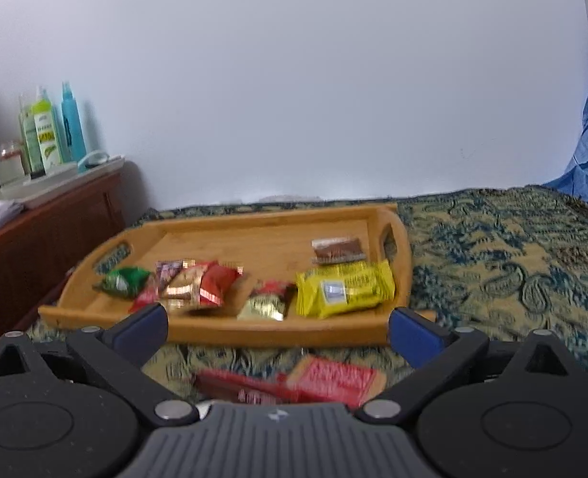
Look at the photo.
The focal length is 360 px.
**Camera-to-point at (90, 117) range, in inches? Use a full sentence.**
The point at (90, 117) has a depth from the camera of 27.7 inches.

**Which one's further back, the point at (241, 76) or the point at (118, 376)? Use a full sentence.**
Of the point at (241, 76) and the point at (118, 376), the more distant from the viewpoint is the point at (241, 76).

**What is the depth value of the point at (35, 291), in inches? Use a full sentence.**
Seen from the camera, the point at (35, 291) lies at a depth of 17.5 inches.

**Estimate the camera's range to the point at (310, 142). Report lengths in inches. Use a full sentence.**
The point at (310, 142) appears at a camera distance of 25.9 inches.

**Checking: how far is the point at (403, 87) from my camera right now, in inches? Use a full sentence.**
The camera sees the point at (403, 87) at a depth of 23.2 inches.

